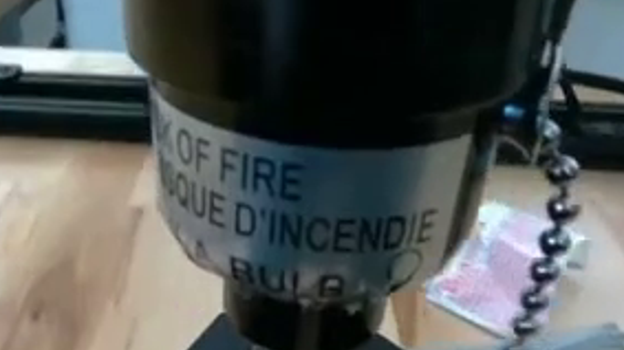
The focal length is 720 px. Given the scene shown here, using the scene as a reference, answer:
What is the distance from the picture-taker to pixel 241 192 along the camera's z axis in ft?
0.24

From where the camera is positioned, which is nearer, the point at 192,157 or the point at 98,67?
the point at 192,157

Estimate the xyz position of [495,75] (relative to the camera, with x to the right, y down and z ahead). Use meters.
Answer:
(0.017, -0.009, 0.072)

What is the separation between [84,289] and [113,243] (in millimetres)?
41

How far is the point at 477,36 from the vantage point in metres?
0.07

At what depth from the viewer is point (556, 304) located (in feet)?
1.17

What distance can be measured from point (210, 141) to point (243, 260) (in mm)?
13

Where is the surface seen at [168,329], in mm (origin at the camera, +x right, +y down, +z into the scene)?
(-64, 69, 310)

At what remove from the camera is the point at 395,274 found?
0.08 metres

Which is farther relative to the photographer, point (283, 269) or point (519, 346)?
point (519, 346)

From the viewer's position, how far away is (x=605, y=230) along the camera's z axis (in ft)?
1.40

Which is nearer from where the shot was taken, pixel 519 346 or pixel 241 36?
pixel 241 36

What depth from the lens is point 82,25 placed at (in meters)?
2.22

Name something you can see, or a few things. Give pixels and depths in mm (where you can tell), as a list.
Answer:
- black socket (325, 82): 66 mm
- bead chain (543, 247)

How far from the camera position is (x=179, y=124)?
0.07 m

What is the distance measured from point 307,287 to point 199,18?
3.0 centimetres

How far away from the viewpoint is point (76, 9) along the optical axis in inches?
86.69
